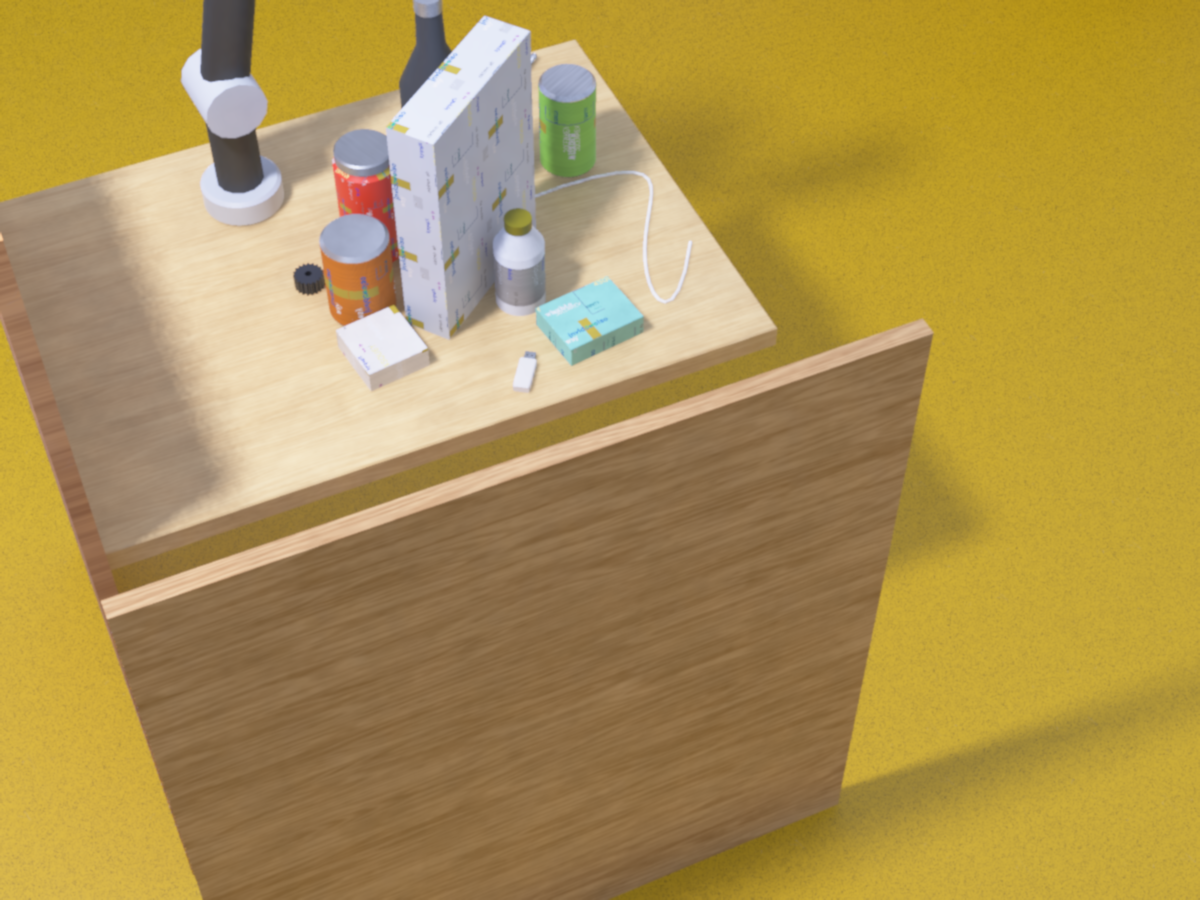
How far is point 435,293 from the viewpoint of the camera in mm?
2034

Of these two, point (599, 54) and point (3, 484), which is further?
point (599, 54)

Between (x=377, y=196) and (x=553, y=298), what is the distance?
0.22 m

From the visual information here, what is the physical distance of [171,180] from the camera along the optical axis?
224.3 centimetres

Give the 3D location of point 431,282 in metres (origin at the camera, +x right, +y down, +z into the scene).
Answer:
(-0.178, -0.177, 2.024)

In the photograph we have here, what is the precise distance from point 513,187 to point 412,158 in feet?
0.70

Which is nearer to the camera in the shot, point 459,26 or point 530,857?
point 530,857

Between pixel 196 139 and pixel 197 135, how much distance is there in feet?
0.03

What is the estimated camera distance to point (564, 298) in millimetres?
2085

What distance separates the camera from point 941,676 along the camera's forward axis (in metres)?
2.58

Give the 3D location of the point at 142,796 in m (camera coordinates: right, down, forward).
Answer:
(-0.586, 0.444, 2.456)

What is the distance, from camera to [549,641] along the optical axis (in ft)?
6.16

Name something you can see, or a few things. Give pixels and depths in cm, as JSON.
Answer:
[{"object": "can", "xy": [567, 120], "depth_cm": 217.6}, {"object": "box", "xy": [382, 348], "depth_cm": 203.6}]

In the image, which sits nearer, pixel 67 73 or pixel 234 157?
pixel 234 157

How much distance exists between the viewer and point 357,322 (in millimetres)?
2060

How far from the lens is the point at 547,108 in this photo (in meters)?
2.17

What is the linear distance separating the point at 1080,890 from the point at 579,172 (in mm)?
1079

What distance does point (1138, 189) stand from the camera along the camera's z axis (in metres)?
3.19
